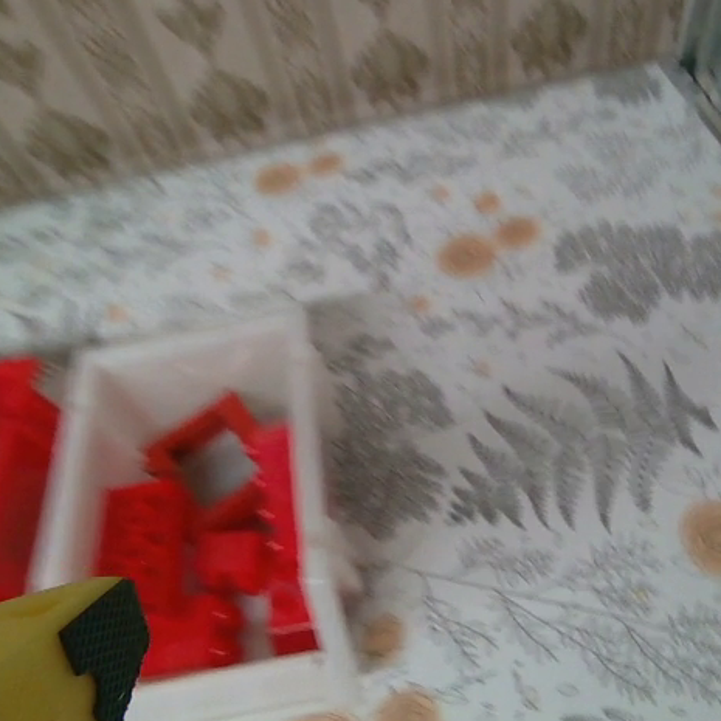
<question>Is the gripper more to the left than the white bin seen at (138, 388) is?</question>
<answer>No.</answer>
<question>Work out how far the white bin seen at (138, 388) is from the camera's viewpoint.</question>
<answer>Around 323mm.</answer>
